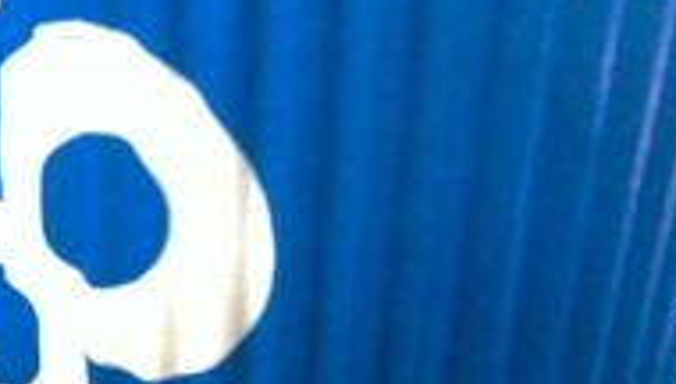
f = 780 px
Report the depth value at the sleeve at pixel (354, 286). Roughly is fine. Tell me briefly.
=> Estimated at 52 millimetres.
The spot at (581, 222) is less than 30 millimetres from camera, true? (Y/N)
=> N.
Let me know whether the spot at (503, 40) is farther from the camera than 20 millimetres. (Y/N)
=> Y.
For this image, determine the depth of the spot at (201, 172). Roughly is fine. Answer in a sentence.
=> I'd say 49 millimetres.
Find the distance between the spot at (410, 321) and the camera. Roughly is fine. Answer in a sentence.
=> Its depth is about 53 millimetres.
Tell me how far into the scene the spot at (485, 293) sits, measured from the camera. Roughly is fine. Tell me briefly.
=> 53 millimetres, roughly.
